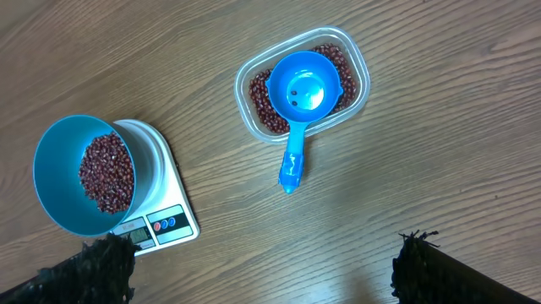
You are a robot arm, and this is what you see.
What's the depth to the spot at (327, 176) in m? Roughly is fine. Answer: The image puts the spot at (327, 176) at a depth of 0.40 metres.
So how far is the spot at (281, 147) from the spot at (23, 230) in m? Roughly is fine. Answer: distance from the spot at (281, 147) to the spot at (23, 230) is roughly 0.53 metres
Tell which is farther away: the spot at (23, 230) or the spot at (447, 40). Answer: Between the spot at (23, 230) and the spot at (447, 40), the greater distance from the camera belongs to the spot at (23, 230).
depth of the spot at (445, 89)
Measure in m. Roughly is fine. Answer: The z-distance from the camera to the spot at (445, 89) is 0.37 metres.
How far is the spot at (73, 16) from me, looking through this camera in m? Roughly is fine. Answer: Along the camera's viewing axis, the spot at (73, 16) is 0.48 metres out.
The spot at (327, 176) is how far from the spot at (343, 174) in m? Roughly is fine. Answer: The spot at (343, 174) and the spot at (327, 176) sit about 0.02 metres from each other.
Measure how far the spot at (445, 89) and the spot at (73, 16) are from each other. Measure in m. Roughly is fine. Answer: The vector from the spot at (445, 89) to the spot at (73, 16) has a length of 0.61 metres.
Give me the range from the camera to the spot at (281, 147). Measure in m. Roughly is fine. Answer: The image puts the spot at (281, 147) at a depth of 0.42 metres.
